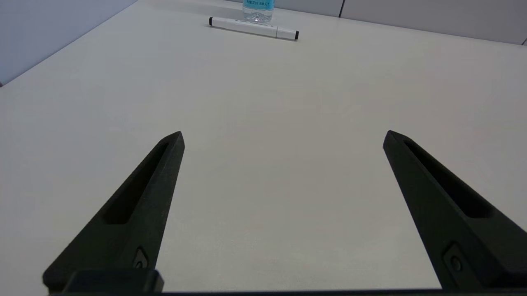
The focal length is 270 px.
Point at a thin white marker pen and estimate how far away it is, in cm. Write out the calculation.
Position in the image: (242, 26)
Edge pixels: (209, 20), (298, 35)
Span in the image = sqrt((298 - 209)^2 + (35 - 20)^2) = 90 px
Real span: about 15.3 cm
Depth = focal length * real span / span in the image = 270 * 15.3 / 90 = 45.9 cm
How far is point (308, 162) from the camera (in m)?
0.246
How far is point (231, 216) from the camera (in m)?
0.198
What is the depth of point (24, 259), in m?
0.161
